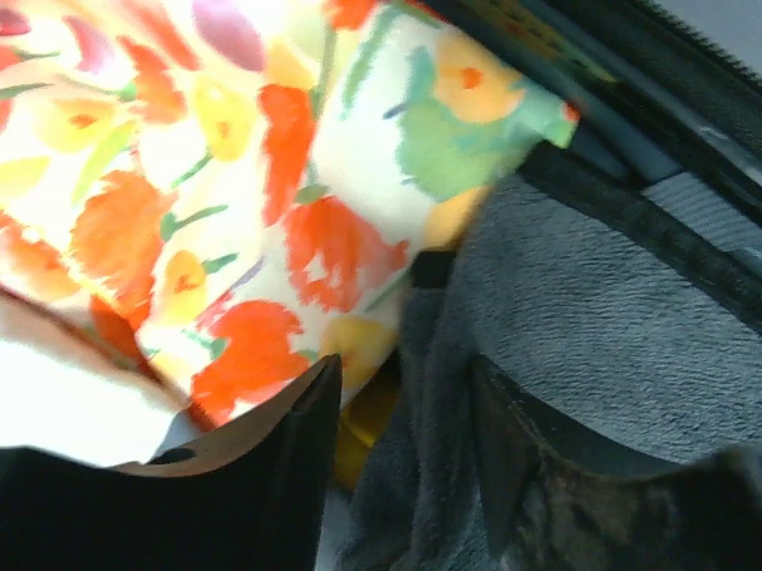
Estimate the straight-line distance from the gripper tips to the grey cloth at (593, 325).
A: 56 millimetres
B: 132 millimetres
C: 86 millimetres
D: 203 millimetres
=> A
